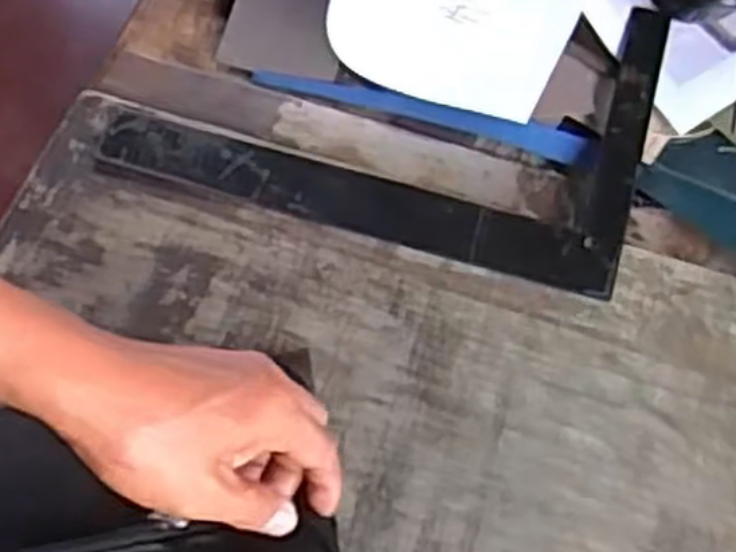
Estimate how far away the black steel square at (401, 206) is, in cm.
61.6
